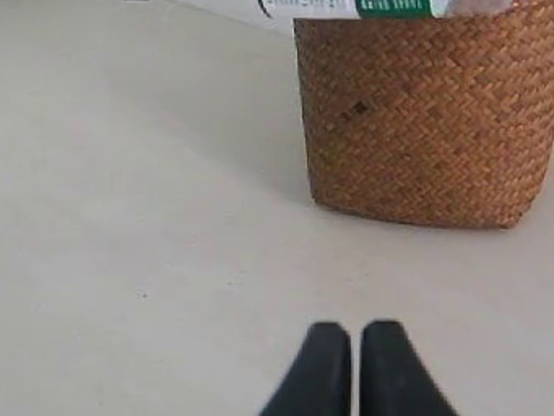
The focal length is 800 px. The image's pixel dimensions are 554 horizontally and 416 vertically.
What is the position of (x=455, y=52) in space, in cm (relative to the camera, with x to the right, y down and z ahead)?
(11.4, -9.9, 49.9)

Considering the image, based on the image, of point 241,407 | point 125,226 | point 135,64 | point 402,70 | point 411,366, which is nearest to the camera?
point 411,366

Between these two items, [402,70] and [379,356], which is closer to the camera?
[379,356]

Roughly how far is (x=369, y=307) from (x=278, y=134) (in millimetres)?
256

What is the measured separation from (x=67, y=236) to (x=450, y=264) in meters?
0.287

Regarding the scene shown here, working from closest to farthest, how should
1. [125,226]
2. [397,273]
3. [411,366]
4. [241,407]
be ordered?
[411,366] → [241,407] → [397,273] → [125,226]

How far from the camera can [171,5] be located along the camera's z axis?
1.049 metres

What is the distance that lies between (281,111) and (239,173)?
0.118 meters

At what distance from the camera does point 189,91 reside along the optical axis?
83.0 cm

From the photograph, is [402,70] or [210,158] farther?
[210,158]

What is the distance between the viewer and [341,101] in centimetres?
55.6

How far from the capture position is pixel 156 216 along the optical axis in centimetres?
64.0

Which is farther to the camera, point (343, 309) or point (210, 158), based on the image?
point (210, 158)

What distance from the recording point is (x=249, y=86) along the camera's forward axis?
834mm

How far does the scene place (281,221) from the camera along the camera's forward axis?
62.3cm

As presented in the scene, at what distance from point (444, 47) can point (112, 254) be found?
0.924 ft

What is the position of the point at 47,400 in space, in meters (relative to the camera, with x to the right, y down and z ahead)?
(-0.129, 0.109, 0.487)

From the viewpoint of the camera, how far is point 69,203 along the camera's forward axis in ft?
2.176

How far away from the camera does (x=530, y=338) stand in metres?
0.498

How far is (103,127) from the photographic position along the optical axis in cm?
77.1

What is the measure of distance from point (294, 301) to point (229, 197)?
0.144 metres

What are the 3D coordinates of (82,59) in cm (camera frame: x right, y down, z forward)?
(-21.4, -16.6, 91.2)

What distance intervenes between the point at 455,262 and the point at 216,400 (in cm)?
19.8
